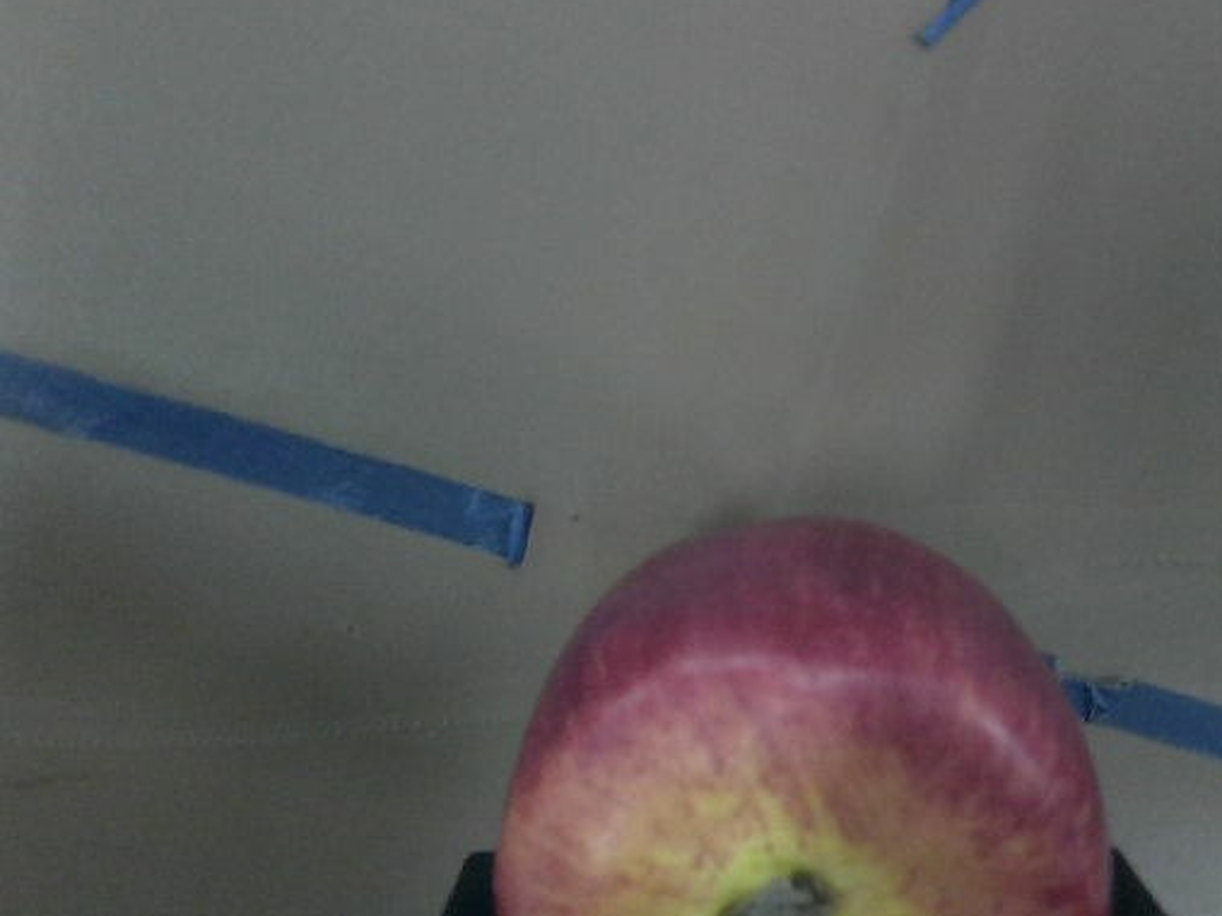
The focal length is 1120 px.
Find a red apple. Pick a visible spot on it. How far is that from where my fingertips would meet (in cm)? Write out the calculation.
Where the fingertips would meet: pixel (787, 894), depth: about 16.0 cm
Red apple: pixel (803, 832), depth: about 12.2 cm
Forward = object depth - fingertip depth = 12.2 - 16.0 = -3.8 cm
Right of the fingertips: about -0.1 cm
Down from the fingertips: about -2.0 cm
Total distance = sqrt(forward^2 + right^2 + down^2) = sqrt((-3.8)^2 + (-0.1)^2 + (-2.0)^2) = 4.3 cm
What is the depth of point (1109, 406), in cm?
20.3
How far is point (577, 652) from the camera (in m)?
0.14
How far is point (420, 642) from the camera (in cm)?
19.0
